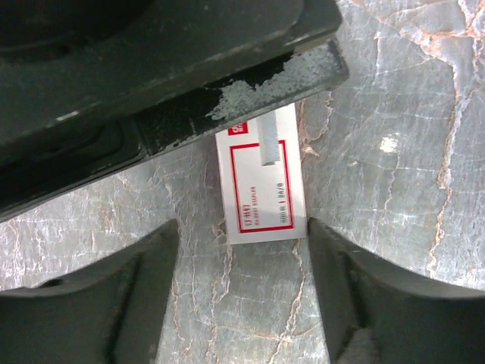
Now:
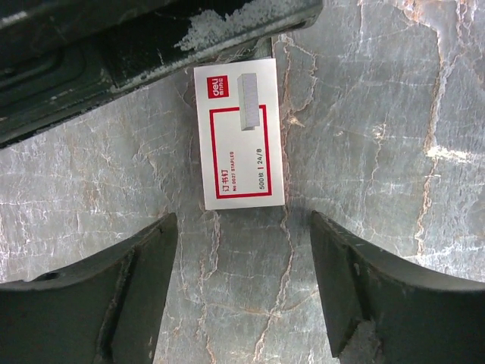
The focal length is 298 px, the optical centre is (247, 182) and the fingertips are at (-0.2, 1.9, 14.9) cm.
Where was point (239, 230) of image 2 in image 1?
[251, 255]
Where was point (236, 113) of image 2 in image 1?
[256, 149]
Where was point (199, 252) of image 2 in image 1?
[211, 275]
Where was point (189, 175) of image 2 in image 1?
[203, 199]
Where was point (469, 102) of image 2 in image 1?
[484, 137]
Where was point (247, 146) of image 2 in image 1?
[268, 181]
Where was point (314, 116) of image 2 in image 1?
[328, 146]
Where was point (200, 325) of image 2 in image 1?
[210, 347]
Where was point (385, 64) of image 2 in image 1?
[400, 97]
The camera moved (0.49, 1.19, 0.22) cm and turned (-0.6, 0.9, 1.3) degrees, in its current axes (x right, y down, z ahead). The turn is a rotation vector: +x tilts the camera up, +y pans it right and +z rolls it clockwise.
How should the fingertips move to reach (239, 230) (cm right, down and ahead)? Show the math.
Same point in image 1: (251, 255)
Lens distortion: small
With the camera's turn undone = (251, 255) rotated by (0.6, -0.9, -1.3) degrees = (248, 252)
Parallax in y = 252 − 230 = 22 px
Pixels from centre = 252 − 182 = 70 px
Depth = (focal length × move down − pixels from centre × move ahead) ÷ parallax = (298 × 1.19 − 70 × 0.22) ÷ 22 = (354.62 − 15.4) ÷ 22 = 339.22 ÷ 22 = 15.4 cm
Right of the camera = (x − centre x) × depth ÷ focal length = (239 − 247) × 15.4 ÷ 298 = -0.4 cm
Down from the camera = (y − centre y) × depth ÷ focal length = (230 − 182) × 15.4 ÷ 298 = 2.5 cm
From the fingertips = (right, down, depth) − fingertips = (-0.4, 2.5, 15.4) − (-0.2, 1.9, 14.9) = (-0.2, 0.6, 0.5) cm
Would the fingertips close on that exact spot? yes
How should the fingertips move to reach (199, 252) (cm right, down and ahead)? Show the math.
Same point in image 1: (211, 275)
Lens distortion: small
With the camera's turn undone = (211, 275) rotated by (0.6, -0.9, -1.3) degrees = (208, 273)
Parallax in y = 273 − 252 = 21 px
Pixels from centre = 273 − 182 = 91 px
Depth = (focal length × move down − pixels from centre × move ahead) ÷ parallax = (298 × 1.19 − 91 × 0.22) ÷ 21 = (354.62 − 20.02) ÷ 21 = 334.6 ÷ 21 = 15.9 cm
Right of the camera = (x − centre x) × depth ÷ focal length = (199 − 247) × 15.9 ÷ 298 = -2.6 cm
Down from the camera = (y − centre y) × depth ÷ focal length = (252 − 182) × 15.9 ÷ 298 = 3.7 cm
From the fingertips = (right, down, depth) − fingertips = (-2.6, 3.7, 15.9) − (-0.2, 1.9, 14.9) = (-2.4, 1.8, 1.0) cm
Would the fingertips close on that exact spot? no
